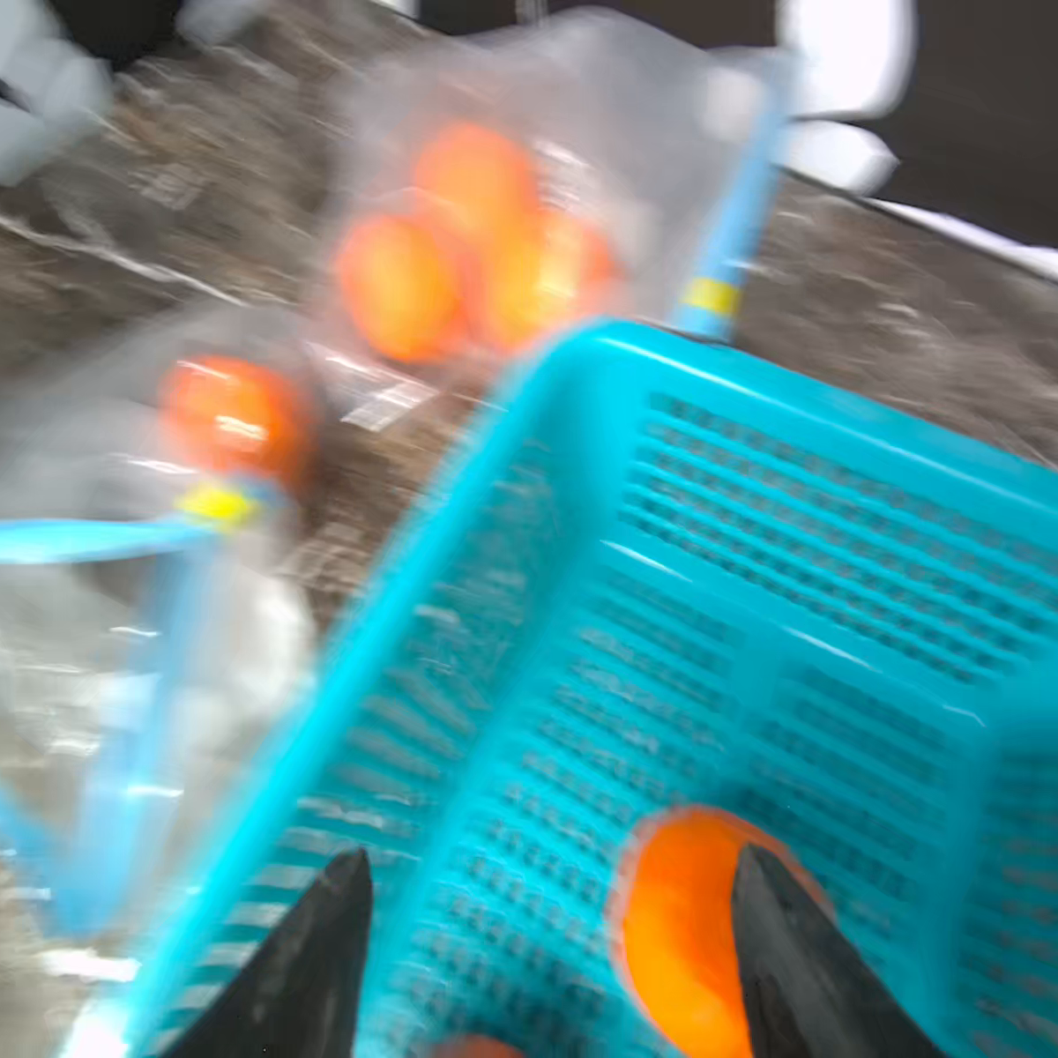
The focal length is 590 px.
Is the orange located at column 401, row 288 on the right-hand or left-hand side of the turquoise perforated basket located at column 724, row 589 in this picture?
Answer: left
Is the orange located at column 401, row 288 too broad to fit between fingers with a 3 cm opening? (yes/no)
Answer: Yes.
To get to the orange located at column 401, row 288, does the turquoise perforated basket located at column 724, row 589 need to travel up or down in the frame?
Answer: up
